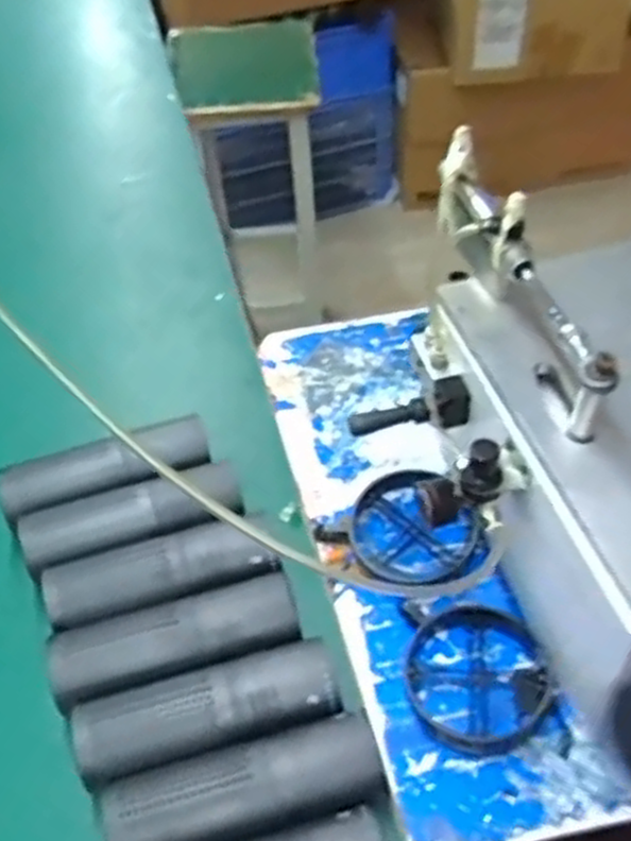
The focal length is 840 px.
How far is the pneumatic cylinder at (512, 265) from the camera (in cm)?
57.1
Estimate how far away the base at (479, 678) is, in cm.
57.9
